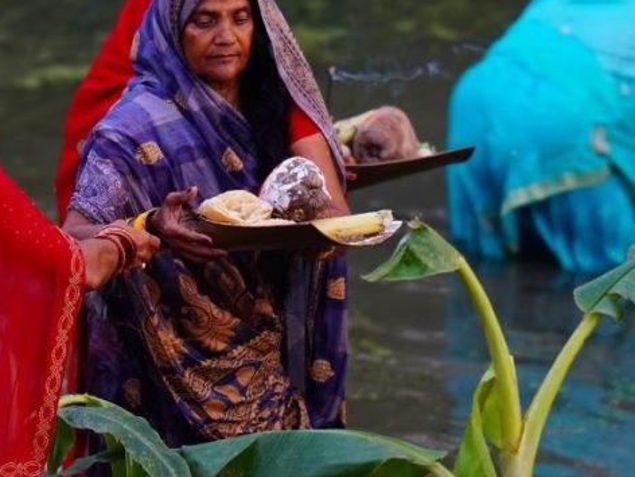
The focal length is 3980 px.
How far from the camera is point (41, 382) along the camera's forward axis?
302 inches

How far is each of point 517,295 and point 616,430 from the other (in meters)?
2.85

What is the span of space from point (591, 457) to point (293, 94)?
3912 mm

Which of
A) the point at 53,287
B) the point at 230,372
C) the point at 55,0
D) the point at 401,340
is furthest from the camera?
the point at 55,0

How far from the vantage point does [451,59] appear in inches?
870

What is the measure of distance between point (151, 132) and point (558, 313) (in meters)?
6.79

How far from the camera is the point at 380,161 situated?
1009 centimetres

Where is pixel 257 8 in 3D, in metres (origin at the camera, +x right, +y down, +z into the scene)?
(-0.14, -0.53, 9.21)

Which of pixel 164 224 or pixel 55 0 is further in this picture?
pixel 55 0

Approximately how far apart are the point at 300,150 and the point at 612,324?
6.51 m

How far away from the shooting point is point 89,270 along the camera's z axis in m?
8.02

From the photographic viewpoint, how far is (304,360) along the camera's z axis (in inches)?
373

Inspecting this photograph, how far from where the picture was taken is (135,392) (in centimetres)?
933

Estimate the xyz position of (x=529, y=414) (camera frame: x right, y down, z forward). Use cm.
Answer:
(44, 37, 835)

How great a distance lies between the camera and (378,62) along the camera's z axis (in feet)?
63.5

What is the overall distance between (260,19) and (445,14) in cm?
1488

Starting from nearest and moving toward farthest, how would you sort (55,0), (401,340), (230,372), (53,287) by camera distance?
(53,287)
(230,372)
(401,340)
(55,0)

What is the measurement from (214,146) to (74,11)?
1578 cm

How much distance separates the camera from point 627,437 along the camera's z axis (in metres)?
13.2

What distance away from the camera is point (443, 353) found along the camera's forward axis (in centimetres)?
1493

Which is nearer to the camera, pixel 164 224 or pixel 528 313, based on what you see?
pixel 164 224

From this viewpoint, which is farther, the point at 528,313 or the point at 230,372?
the point at 528,313

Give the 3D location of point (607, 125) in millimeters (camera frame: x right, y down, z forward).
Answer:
(1175, -456, 16200)
